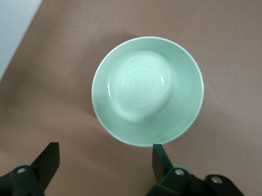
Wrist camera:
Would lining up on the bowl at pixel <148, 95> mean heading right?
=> yes
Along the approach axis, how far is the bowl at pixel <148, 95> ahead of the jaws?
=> around 7.4cm
